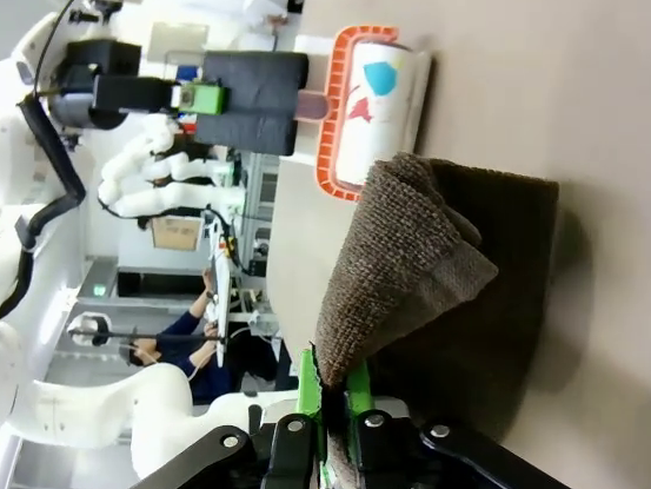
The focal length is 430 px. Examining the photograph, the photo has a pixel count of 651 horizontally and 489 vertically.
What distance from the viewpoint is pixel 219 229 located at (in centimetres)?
258.7

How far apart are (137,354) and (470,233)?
2728mm

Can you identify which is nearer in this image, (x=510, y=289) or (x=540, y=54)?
(x=510, y=289)

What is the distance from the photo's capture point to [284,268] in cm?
70.5

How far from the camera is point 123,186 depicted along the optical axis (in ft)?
6.266

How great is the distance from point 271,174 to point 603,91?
2026 millimetres

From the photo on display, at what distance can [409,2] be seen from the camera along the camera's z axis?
33.8cm

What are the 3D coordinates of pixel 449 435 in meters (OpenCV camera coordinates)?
(0.029, 0.045, 0.092)

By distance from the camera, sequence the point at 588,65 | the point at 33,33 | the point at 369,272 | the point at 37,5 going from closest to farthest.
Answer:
the point at 369,272 < the point at 588,65 < the point at 33,33 < the point at 37,5

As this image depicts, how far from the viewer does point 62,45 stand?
334mm

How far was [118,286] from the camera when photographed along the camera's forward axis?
5.034 m

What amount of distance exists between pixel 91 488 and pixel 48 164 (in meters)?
3.479

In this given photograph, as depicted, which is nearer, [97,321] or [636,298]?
[636,298]

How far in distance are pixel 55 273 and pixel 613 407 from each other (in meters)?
5.065

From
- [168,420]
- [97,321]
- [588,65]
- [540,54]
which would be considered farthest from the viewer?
[97,321]

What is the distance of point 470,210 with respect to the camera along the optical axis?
0.500 ft

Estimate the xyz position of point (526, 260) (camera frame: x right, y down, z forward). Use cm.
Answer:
(8.5, 0.7, 16.7)

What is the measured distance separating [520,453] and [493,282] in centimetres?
10.8

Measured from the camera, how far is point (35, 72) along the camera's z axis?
0.311 m

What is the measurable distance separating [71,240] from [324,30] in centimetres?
520.9

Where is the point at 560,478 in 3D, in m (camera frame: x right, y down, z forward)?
(0.115, 0.114, 0.165)

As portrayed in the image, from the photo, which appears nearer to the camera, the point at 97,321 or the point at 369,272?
the point at 369,272

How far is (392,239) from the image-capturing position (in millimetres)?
123
